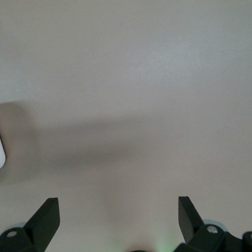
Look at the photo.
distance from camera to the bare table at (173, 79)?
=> It's 0.571 metres away.
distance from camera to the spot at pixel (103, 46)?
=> It's 0.570 metres away.
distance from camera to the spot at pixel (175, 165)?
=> It's 0.621 metres away.
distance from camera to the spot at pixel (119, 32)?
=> It's 0.560 metres away.
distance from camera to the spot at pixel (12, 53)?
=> It's 0.597 metres away.
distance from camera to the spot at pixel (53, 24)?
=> It's 0.571 metres away.
